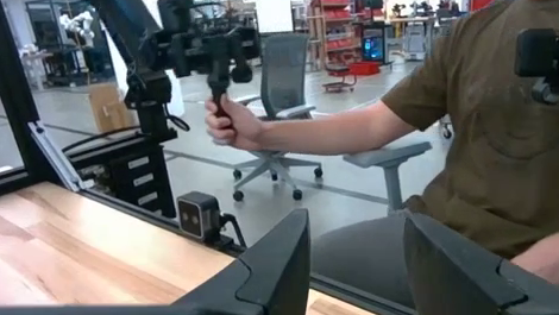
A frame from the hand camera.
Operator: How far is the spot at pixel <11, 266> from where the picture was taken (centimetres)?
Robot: 47.1
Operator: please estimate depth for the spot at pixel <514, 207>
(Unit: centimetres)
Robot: 50.5
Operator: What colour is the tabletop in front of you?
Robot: Light wood brown
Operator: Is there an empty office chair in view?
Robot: Yes, there is an empty office chair with wheels in the background.
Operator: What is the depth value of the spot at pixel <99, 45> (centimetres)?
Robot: 464.9
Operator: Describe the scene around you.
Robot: A person in a dark brownish T-shirt sits beside a wooden table, gripping a handle on a black mechanical device with one hand. Behind them is a large workshop-like room with a grey floor, an office chair and red shelving. Your two dark gripper fingers show at the bottom of the view.
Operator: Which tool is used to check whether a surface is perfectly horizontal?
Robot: A spirit level
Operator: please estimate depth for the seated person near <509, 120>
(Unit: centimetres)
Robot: 50.2
